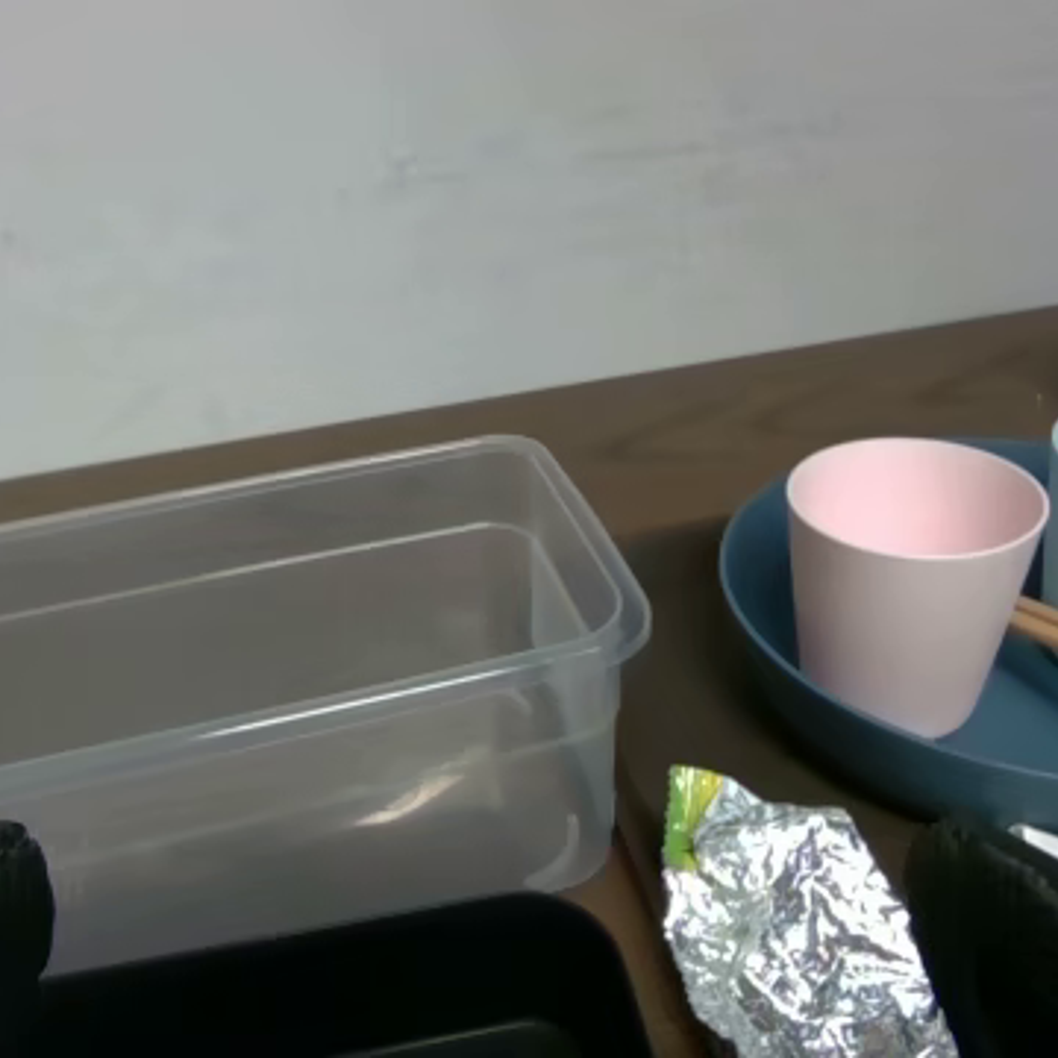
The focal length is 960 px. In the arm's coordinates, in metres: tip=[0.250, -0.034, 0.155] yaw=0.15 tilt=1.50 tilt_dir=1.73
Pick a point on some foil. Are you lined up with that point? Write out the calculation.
Foil: at (803, 938)
Going straight down, the gripper lands: below the image
Gap right in the image ~ 0.073 m
Gap up in the image ~ 0.089 m
Image right, in the arm's axes = (cos(yaw), sin(yaw)) = (cos(0.15), sin(0.15)) = (0.989, 0.149)
Image up, in the arm's axes = (-sin(yaw), cos(yaw)) = (-0.149, 0.989)
Move = gap right * image right + gap up * image up = 0.073 * (0.989, 0.149) + 0.089 * (-0.149, 0.989) = (0.059, 0.099) m
New position = tip + move = (0.250, -0.034) + (0.059, 0.099) = (0.309, 0.065) m
Distance to move = sqrt(0.059**2 + 0.099**2) = 0.115 m
Lined up (within 0.02 m)? 0.115 >= 0.02, so no
